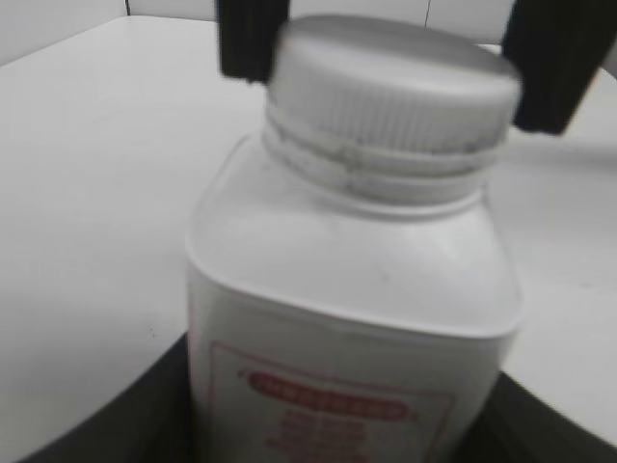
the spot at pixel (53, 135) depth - 34 cm
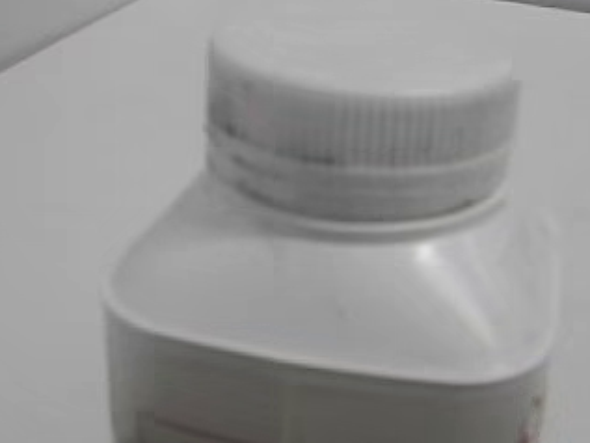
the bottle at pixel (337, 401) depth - 10 cm
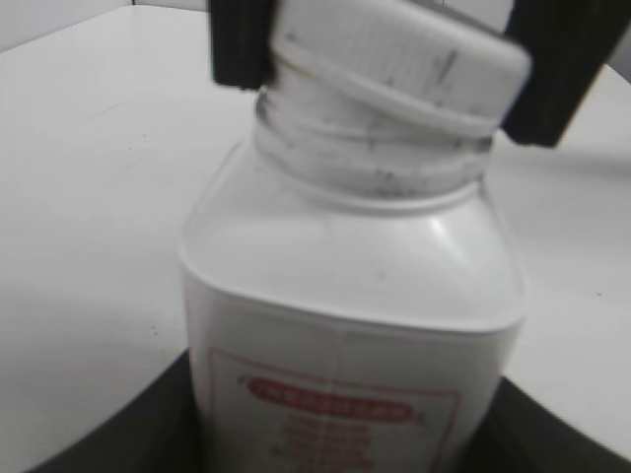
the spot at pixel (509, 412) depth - 8 cm
